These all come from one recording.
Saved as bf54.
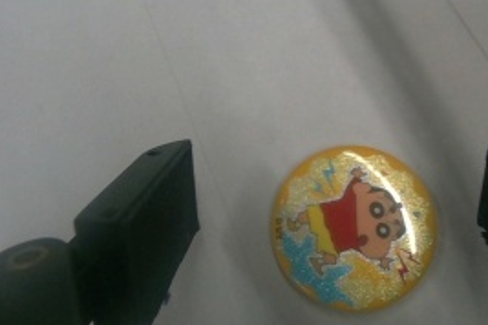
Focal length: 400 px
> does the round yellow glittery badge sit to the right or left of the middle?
Right.
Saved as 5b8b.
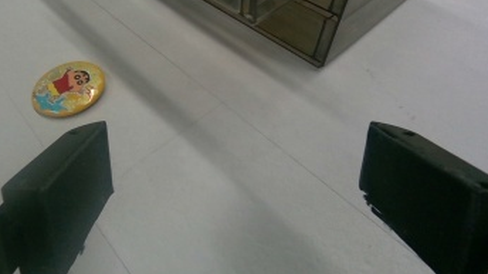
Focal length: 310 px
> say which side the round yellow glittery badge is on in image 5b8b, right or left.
Left.
